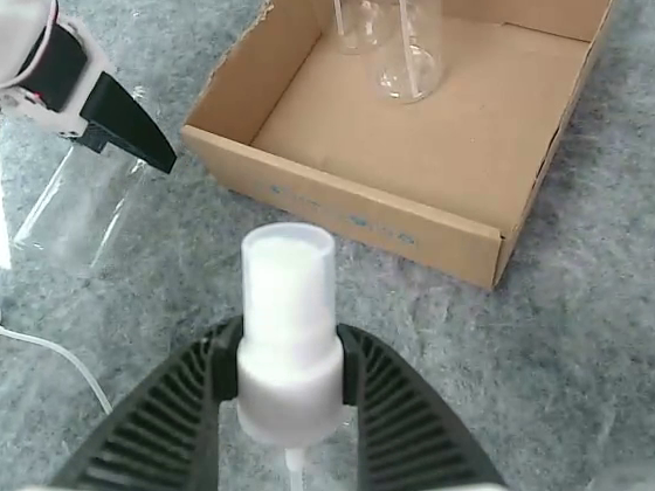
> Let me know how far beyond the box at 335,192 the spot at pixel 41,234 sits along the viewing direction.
8.3 cm.
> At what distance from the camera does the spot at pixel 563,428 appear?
20.8 cm.
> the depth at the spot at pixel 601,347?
21.8 cm.
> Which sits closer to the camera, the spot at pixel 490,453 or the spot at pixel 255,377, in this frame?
The spot at pixel 255,377.
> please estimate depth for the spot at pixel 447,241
21.0 cm.
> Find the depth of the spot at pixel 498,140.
27.1 cm.
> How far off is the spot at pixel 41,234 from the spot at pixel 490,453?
26.4 cm.
